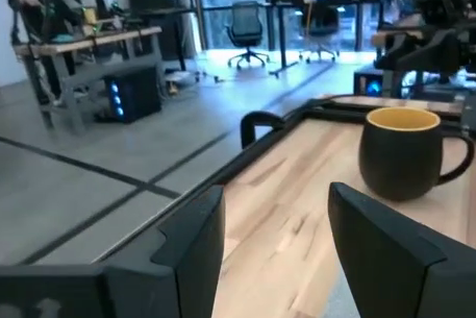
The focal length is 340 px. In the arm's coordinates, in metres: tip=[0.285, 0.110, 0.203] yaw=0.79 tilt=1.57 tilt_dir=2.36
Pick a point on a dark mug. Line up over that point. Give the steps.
Dark mug: at (403, 135)
Going straight down, the gripper lands: below the picture
Gap right in the picture ≈ 0.174 m
Gap up in the picture ≈ 0.281 m
Picture right, in the arm's axes = (cos(yaw), sin(yaw)) = (cos(0.79), sin(0.79)) = (0.704, 0.710)
Picture up, in the arm's axes = (-sin(yaw), cos(yaw)) = (-0.710, 0.704)
Move = gap right × picture right + gap up × picture up = 0.174 × (0.704, 0.710) + 0.281 × (-0.710, 0.704) = (-0.077, 0.321) m
Target = tip + move = (0.285, 0.110) + (-0.077, 0.321) = (0.208, 0.431) m
Distance to move = √((-0.077)² + 0.321²) = 0.330 m
Lined up before the move (within 0.02 m)? 0.330 ≥ 0.02, so no
